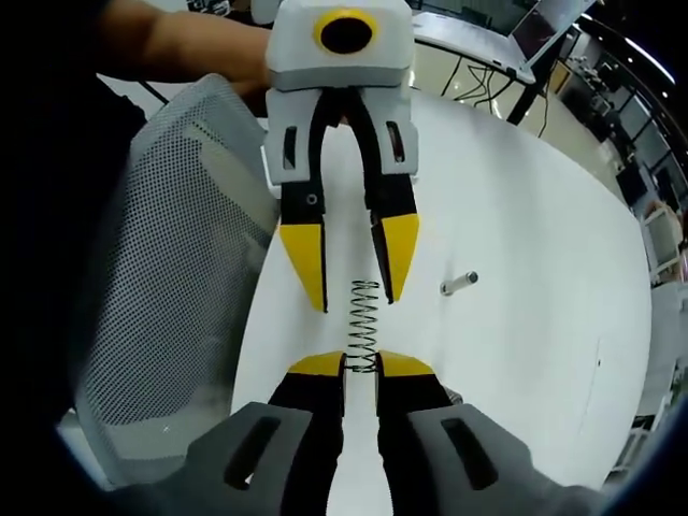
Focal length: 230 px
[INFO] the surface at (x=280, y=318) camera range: 22.0 centimeters
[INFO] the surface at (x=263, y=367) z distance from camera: 20.2 centimeters
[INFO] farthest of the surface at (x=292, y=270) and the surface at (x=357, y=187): the surface at (x=357, y=187)
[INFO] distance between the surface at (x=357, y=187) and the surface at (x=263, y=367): 23.4 centimeters
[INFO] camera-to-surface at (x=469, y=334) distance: 21.6 centimeters
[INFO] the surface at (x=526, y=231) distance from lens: 26.3 centimeters
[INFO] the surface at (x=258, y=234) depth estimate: 27.1 centimeters
